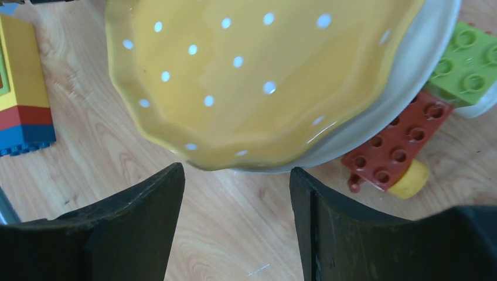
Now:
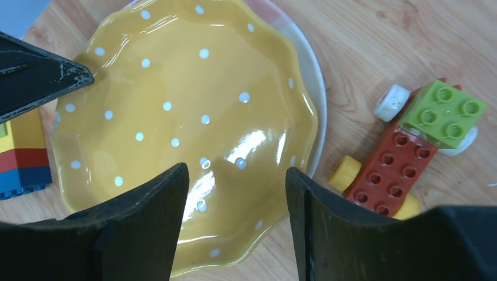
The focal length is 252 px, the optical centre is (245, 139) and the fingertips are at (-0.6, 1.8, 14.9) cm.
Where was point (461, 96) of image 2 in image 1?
[487, 40]
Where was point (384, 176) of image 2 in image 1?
[387, 138]
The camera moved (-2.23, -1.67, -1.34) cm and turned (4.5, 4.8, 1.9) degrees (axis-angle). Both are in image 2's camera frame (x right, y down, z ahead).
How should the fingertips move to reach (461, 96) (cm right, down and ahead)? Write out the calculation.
Same point in image 1: (487, 40)
Lens distortion: small
With the camera's turn undone = (487, 40) rotated by (-4.5, -4.8, -1.9) degrees = (441, 61)
Shift in y = 61 - 96 = -35 px
Pixels from centre = 61 - 139 = -78 px
Depth = (focal length · move down - pixels from centre · move ahead) / shift = (252 · (-1.67) - (-78) · (-1.34)) / (-35) = (-420.84 - 104.52) / (-35) = -525.36 / (-35) = 15.0 cm
Right of the camera ≈ 13.0 cm
Down from the camera ≈ -2.5 cm
Offset = (right, down, depth) - fingertips = (13.0, -2.5, 15.0) - (-0.6, 1.8, 14.9) = (13.6, -4.3, 0.1) cm
Between the fingers? no
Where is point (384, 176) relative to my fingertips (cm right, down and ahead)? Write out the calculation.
Same point in image 1: (387, 138)
Lens distortion: small
With the camera's turn undone = (387, 138) rotated by (-4.5, -4.8, -1.9) degrees = (361, 153)
Shift in x = 361 - 384 = -23 px
Pixels from centre = 361 - 245 = 116 px
Depth = (focal length · move right - pixels from centre · move ahead) / shift = (252 · (-2.23) - 116 · (-1.34)) / (-23) = (-561.96 - (-155.44)) / (-23) = -406.52 / (-23) = 17.7 cm
Right of the camera = (x - centre x) · depth / focal length = (384 - 245) · 17.7 / 252 = 9.8 cm
Down from the camera = (y - centre y) · depth / focal length = (176 - 139) · 17.7 / 252 = 2.6 cm
Offset = (right, down, depth) - fingertips = (9.8, 2.6, 17.7) - (-0.6, 1.8, 14.9) = (10.4, 0.8, 2.8) cm
Between the fingers? no
